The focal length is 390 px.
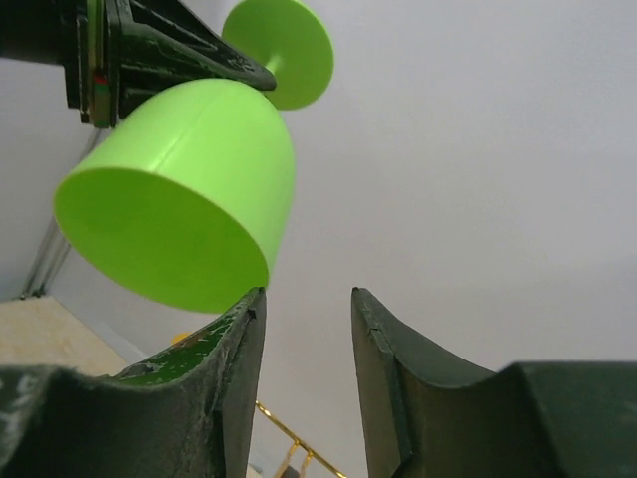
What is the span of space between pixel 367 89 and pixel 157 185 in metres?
0.515

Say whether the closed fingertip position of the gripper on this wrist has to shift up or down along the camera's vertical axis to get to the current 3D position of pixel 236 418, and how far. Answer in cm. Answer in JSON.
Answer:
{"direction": "down", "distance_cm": 2.4}

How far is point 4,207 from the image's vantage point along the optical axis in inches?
25.07

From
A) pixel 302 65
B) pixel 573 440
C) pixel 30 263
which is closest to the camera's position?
pixel 573 440

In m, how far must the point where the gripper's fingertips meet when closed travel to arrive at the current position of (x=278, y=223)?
0.033

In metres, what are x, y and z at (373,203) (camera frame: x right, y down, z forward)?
(0.084, -0.058, 0.591)

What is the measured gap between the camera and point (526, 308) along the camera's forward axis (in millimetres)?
532

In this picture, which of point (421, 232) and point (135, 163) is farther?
point (421, 232)

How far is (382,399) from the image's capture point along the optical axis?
86 mm

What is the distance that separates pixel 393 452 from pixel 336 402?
573 mm

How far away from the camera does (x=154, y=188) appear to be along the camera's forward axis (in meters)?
0.137

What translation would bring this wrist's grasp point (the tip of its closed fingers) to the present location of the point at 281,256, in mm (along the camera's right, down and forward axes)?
(-57, 3, 488)

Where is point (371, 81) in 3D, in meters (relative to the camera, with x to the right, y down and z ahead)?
(0.080, -0.242, 0.585)

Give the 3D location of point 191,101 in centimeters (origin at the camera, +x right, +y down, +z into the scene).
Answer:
(-5.1, -5.6, 15.5)

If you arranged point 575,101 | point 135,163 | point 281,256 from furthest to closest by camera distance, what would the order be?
point 281,256 → point 575,101 → point 135,163

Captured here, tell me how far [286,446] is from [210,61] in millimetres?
610

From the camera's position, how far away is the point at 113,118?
19.4 cm

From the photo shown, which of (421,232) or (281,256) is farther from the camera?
(281,256)

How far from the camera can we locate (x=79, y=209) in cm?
14.3

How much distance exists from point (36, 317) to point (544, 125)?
2.788 feet

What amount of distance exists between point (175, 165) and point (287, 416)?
0.592 metres

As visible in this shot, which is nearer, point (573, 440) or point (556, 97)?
point (573, 440)

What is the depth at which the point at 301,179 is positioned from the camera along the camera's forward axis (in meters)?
0.623

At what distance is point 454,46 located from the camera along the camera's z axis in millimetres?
550

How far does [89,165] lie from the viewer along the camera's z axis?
13.1cm

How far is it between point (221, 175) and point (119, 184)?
0.120 feet

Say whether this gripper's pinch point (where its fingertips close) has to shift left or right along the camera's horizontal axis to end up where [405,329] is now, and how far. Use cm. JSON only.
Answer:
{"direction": "right", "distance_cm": 2.7}
